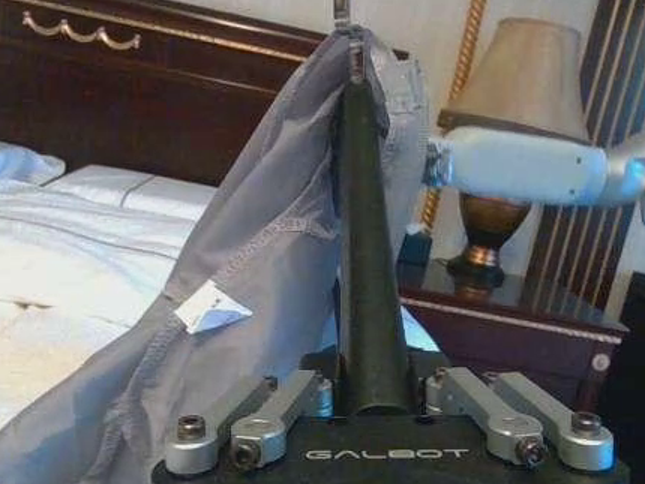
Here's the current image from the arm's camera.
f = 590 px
- how far away is point (20, 123) from point (608, 68)
In m, please. Tell me briefly.
- Approximately 1.83 m.
- Quick check: how far is point (3, 268) from point (38, 274)? In m, please. Tell me briefly.
- About 0.05 m apart.
- How far back from the lens is point (443, 297)? In m, please. Tell me briefly.
- Around 1.45 m.
- Is it more than 1 m from the camera to point (501, 5)? (yes/no)
- Yes.
- Let me know the depth of point (3, 268). In m, please. Tell me briefly.
- Maybe 0.84 m.
- Point (38, 274) closer than 1.1 m to the lens? (yes/no)
- Yes.
